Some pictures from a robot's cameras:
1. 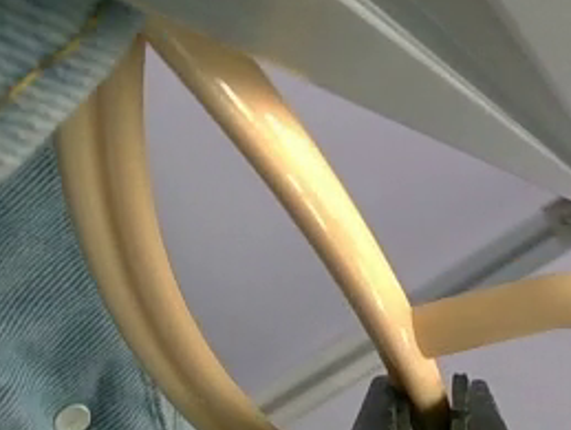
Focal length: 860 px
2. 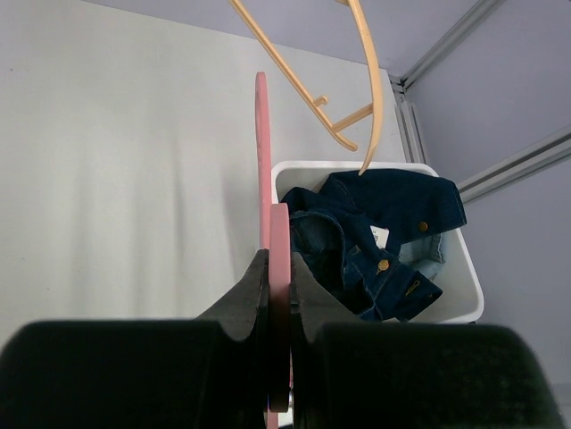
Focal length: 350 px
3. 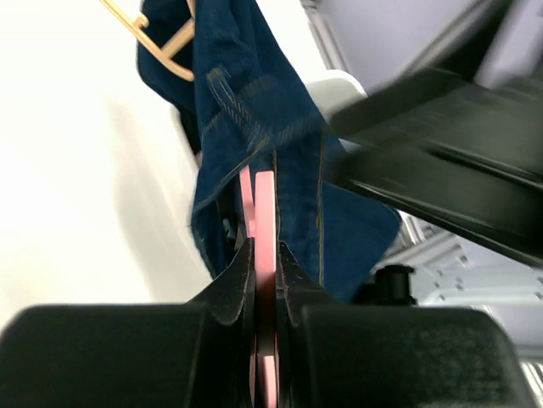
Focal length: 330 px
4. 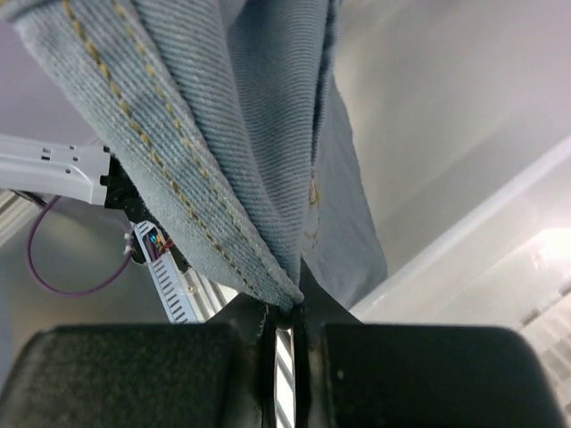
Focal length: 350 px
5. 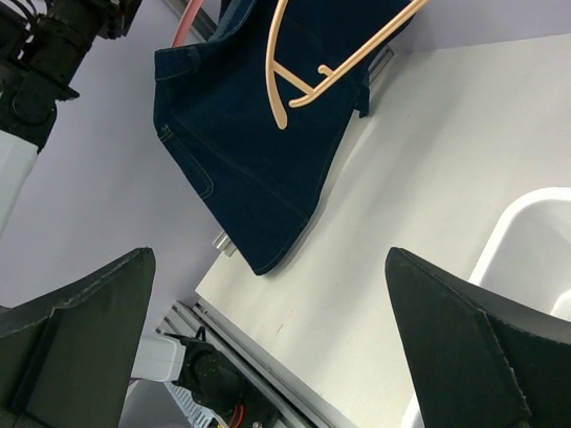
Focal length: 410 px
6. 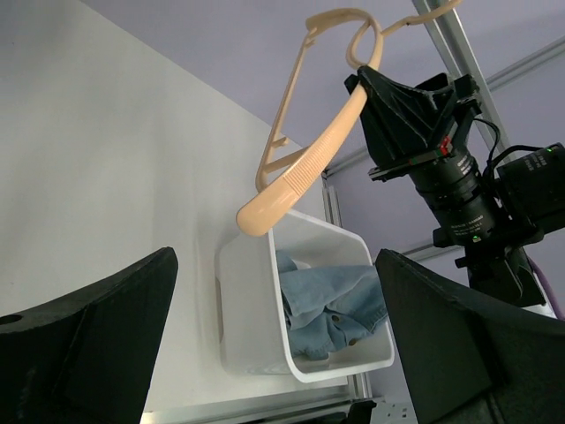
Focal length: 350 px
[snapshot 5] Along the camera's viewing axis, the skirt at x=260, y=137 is 27 inches out.
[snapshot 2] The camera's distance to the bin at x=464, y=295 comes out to 23 inches.
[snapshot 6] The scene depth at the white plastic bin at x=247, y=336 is 21 inches.
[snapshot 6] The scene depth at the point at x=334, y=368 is 22 inches.
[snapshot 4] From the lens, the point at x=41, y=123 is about 26 inches away.
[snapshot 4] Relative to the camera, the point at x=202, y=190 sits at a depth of 3 inches.
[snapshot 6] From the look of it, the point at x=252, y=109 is 38 inches from the camera.
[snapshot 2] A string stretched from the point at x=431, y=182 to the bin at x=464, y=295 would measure 8 inches.
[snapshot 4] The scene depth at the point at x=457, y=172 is 17 inches.
